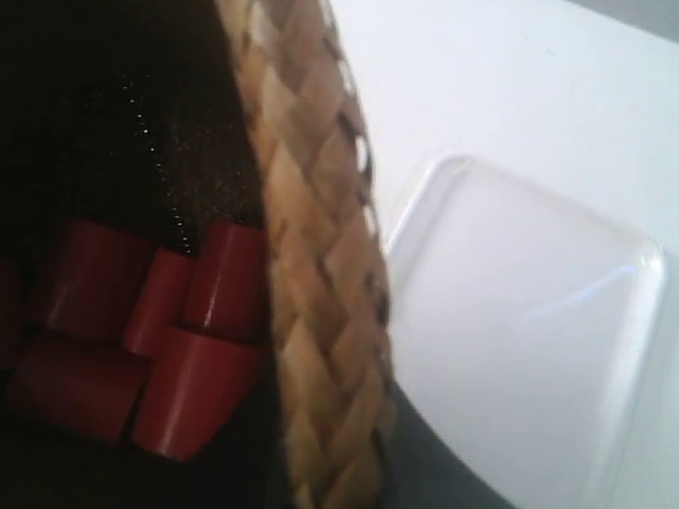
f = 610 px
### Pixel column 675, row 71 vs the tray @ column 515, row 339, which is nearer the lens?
The tray @ column 515, row 339 is the nearer one.

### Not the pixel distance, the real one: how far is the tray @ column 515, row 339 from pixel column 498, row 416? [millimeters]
Around 56 millimeters.

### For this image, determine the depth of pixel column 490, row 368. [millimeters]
Approximately 425 millimeters.

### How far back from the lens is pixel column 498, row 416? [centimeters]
Around 41.1 centimeters.

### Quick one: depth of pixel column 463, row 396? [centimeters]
Maybe 41.4 centimeters.

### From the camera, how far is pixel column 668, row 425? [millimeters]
About 424 millimeters.

